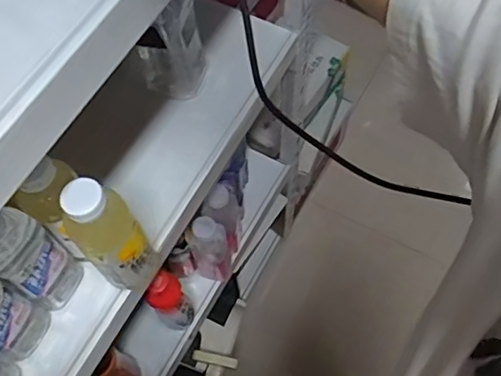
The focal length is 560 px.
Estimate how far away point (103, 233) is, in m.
0.561
